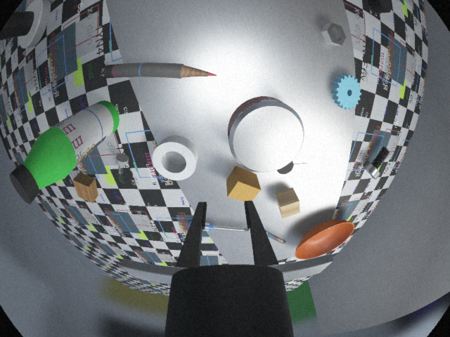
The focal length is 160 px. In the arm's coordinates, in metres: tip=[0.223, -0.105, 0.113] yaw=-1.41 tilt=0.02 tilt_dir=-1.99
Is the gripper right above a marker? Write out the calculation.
Marker: at (153, 70)
Going straight down, the gripper lands at: (223, 151)
Gap right in the image: about -0.068 m
Gap up in the image: about 0.108 m
Image right, in the arm's axes = (cos(yaw), sin(yaw)) = (cos(-1.41), sin(-1.41)) = (0.160, -0.987)
Image up, in the arm's axes = (-sin(yaw), cos(yaw)) = (0.987, 0.160)
Move = gap right * image right + gap up * image up = -0.068 * (0.160, -0.987) + 0.108 * (0.987, 0.160) = (0.096, 0.084) m
New position = tip + move = (0.223, -0.105) + (0.096, 0.084) = (0.319, -0.021) m
Distance to move = sqrt(0.096^2 + 0.084^2) = 0.128 m
Lined up (within 0.02 m)? 0.128 >= 0.02, so no
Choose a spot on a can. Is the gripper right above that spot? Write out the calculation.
Can: at (265, 134)
Going straight down, the gripper lands at: (223, 151)
Gap right in the image: about 0.043 m
Gap up in the image: about 0.039 m
Image right, in the arm's axes = (cos(yaw), sin(yaw)) = (cos(-1.41), sin(-1.41)) = (0.160, -0.987)
Image up, in the arm's axes = (-sin(yaw), cos(yaw)) = (0.987, 0.160)
Move = gap right * image right + gap up * image up = 0.043 * (0.160, -0.987) + 0.039 * (0.987, 0.160) = (0.045, -0.036) m
New position = tip + move = (0.223, -0.105) + (0.045, -0.036) = (0.268, -0.141) m
Distance to move = sqrt(0.045^2 + (-0.036)^2) = 0.058 m
Lined up (within 0.02 m)? 0.058 >= 0.02, so no
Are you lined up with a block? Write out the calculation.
Block: at (242, 184)
Going straight down, the gripper lands at: (223, 151)
Gap right in the image: about 0.023 m
Gap up in the image: about -0.028 m
Image right, in the arm's axes = (cos(yaw), sin(yaw)) = (cos(-1.41), sin(-1.41)) = (0.160, -0.987)
Image up, in the arm's axes = (-sin(yaw), cos(yaw)) = (0.987, 0.160)
Move = gap right * image right + gap up * image up = 0.023 * (0.160, -0.987) + (-0.028) * (0.987, 0.160) = (-0.024, -0.027) m
New position = tip + move = (0.223, -0.105) + (-0.024, -0.027) = (0.199, -0.132) m
Distance to move = sqrt((-0.024)^2 + (-0.027)^2) = 0.036 m
Lined up (within 0.02 m)? 0.036 >= 0.02, so no
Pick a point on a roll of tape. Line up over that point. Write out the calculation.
Roll of tape: at (171, 168)
Going straight down, the gripper lands at: (223, 151)
Gap right in the image: about -0.069 m
Gap up in the image: about -0.015 m
Image right, in the arm's axes = (cos(yaw), sin(yaw)) = (cos(-1.41), sin(-1.41)) = (0.160, -0.987)
Image up, in the arm's axes = (-sin(yaw), cos(yaw)) = (0.987, 0.160)
Move = gap right * image right + gap up * image up = -0.069 * (0.160, -0.987) + (-0.015) * (0.987, 0.160) = (-0.026, 0.066) m
New position = tip + move = (0.223, -0.105) + (-0.026, 0.066) = (0.197, -0.039) m
Distance to move = sqrt((-0.026)^2 + 0.066^2) = 0.071 m
Lined up to begin with (within 0.02 m)? 0.071 >= 0.02, so no
